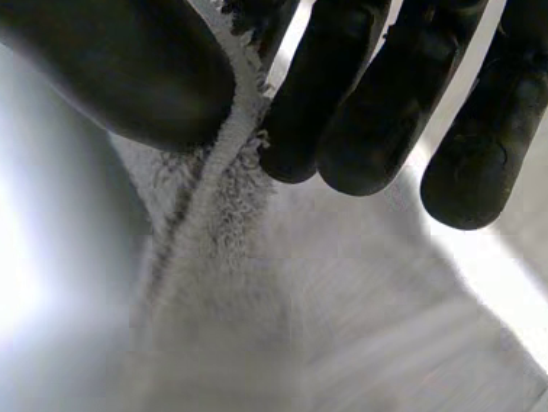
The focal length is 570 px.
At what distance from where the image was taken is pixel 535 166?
0.594 meters

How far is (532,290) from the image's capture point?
22.40 inches

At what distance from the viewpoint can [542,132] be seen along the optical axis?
0.591 m

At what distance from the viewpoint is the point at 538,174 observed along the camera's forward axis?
592 mm

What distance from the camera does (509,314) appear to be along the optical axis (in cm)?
51.2
